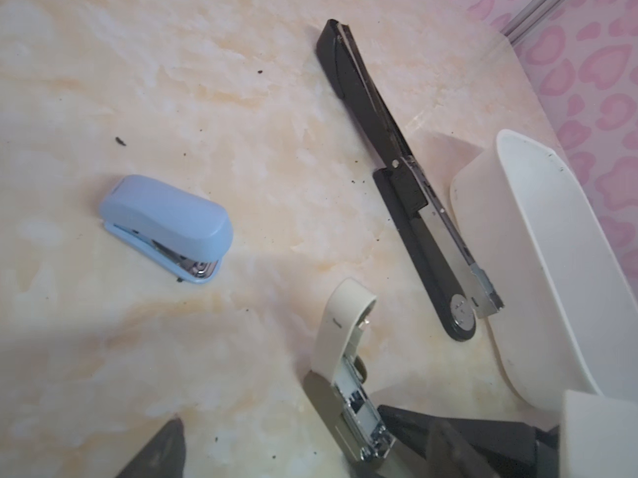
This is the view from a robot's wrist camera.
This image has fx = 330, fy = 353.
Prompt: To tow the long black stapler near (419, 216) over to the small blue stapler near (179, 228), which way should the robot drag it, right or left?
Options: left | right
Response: left

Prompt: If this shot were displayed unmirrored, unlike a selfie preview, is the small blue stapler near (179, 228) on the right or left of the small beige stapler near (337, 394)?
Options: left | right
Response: left

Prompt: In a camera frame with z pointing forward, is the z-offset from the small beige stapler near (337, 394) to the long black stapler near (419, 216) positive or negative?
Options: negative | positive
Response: positive

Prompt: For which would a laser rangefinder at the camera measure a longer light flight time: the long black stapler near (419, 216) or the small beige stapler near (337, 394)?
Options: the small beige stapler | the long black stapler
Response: the long black stapler

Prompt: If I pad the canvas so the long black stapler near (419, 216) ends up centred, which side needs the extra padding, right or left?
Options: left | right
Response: right

